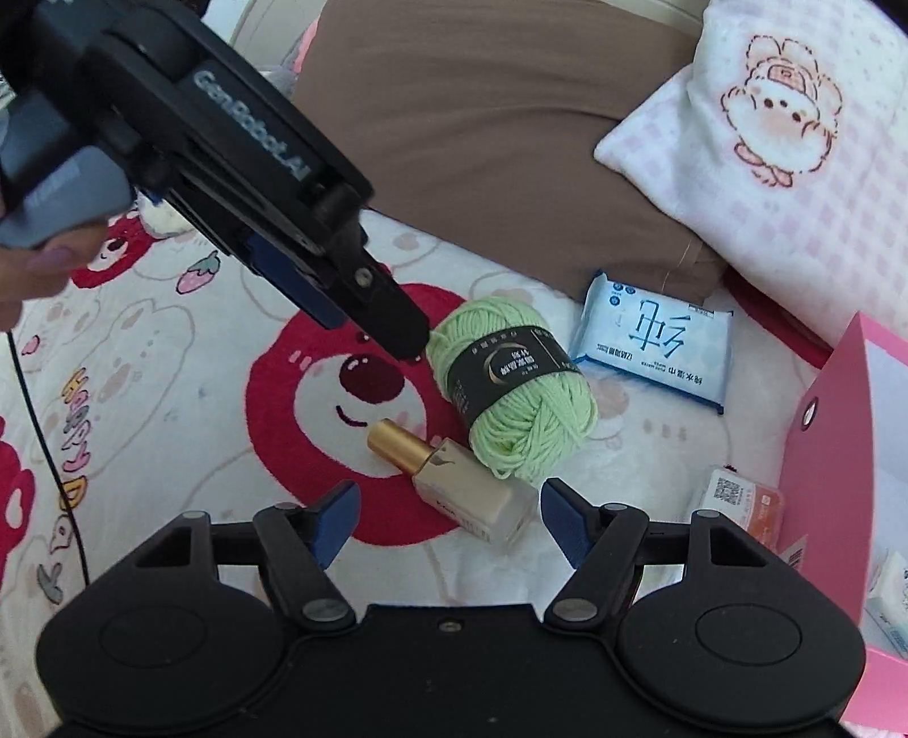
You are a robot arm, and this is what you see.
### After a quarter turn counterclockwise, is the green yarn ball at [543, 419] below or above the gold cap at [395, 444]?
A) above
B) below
A)

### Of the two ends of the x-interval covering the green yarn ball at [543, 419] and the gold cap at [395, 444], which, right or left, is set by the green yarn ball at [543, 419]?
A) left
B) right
B)

